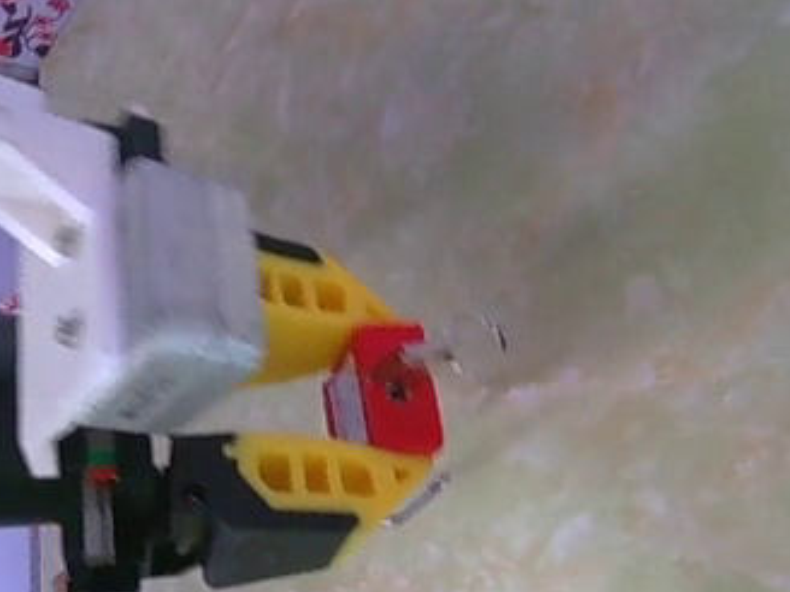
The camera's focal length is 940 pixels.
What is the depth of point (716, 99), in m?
0.281
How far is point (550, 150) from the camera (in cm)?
33.5
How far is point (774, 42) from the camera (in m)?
0.267
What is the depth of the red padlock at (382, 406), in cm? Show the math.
Actual size: about 3.6 cm
Edges: (371, 326), (388, 450)
Apparent size = sqrt((388 - 371)^2 + (450 - 326)^2) = 125 px
Distance from the camera = focal length * actual size / apparent size = 940 * 3.6 / 125 = 27.1 cm
